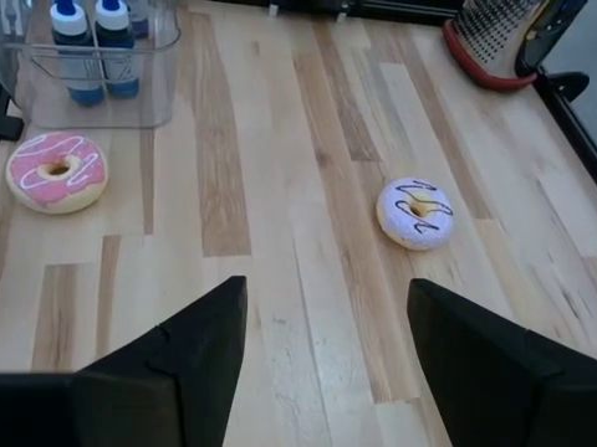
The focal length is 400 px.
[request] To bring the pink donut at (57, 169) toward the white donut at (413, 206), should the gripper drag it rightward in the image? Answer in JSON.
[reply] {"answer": "yes"}
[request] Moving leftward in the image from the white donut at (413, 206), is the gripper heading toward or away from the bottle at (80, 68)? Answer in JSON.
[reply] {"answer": "toward"}
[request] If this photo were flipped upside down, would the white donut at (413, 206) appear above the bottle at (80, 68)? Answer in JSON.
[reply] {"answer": "yes"}
